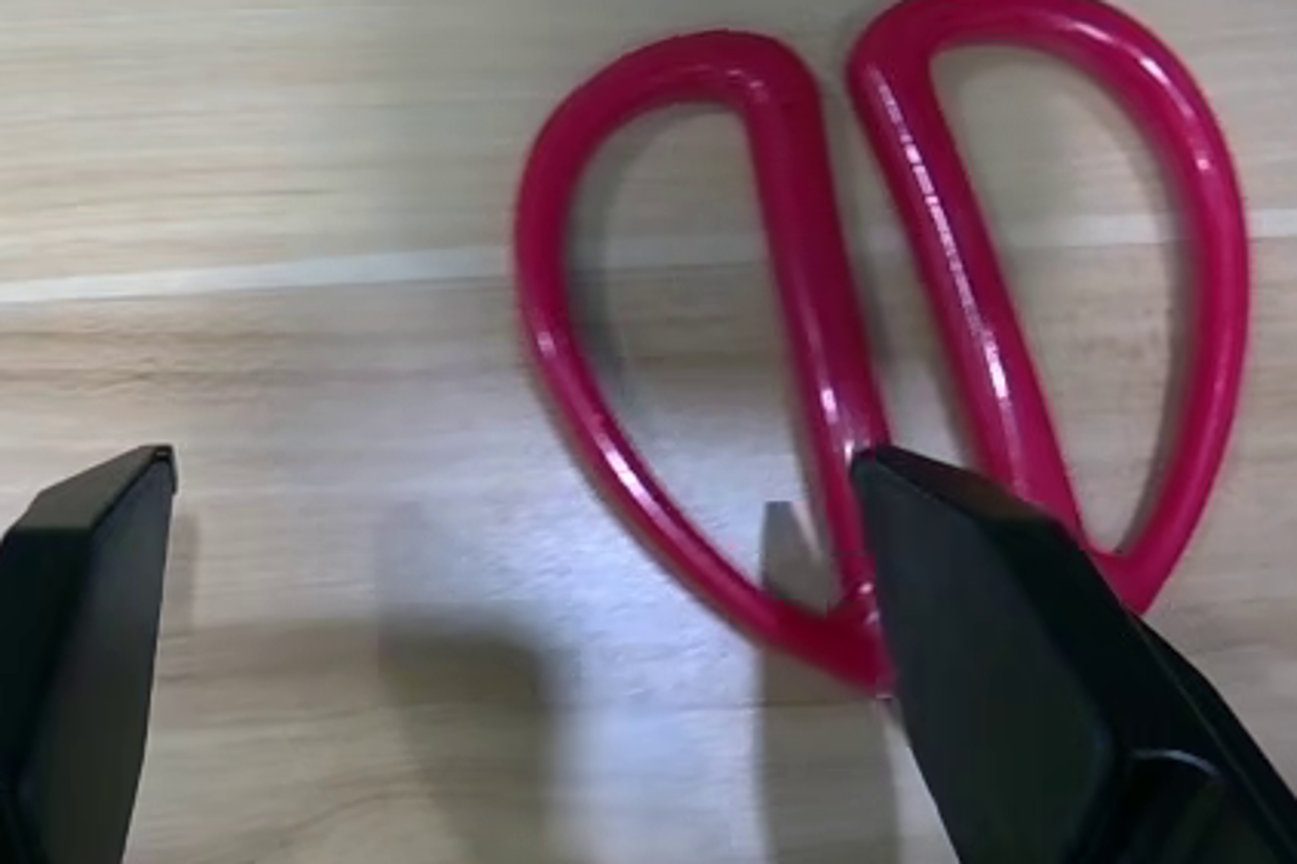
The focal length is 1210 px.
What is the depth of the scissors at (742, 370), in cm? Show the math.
Actual size ≈ 4.0 cm
Edge pixels: (559, 409), (866, 345)
Size in the image = sqrt((866 - 559)^2 + (409 - 345)^2) = 314 px
Distance from the camera = focal length * actual size / size in the image = 1210 * 4.0 / 314 = 15.4 cm
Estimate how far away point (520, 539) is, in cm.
15.4
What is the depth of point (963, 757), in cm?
10.1
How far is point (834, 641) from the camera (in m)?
0.15
